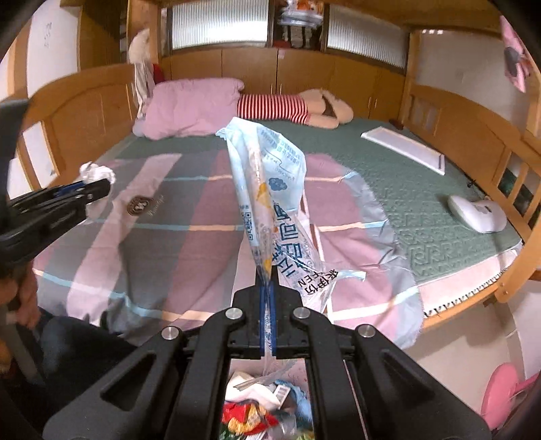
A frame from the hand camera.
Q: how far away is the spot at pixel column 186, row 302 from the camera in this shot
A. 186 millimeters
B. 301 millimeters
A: B
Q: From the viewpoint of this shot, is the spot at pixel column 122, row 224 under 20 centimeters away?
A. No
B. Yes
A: A
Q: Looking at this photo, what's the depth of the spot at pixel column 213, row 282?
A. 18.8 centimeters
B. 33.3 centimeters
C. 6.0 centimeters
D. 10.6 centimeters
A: B
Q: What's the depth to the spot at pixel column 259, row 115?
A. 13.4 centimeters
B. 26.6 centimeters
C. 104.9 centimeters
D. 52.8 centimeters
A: C
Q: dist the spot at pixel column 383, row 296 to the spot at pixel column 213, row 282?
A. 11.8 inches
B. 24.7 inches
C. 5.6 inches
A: A
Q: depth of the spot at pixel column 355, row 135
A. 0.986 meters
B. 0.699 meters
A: A
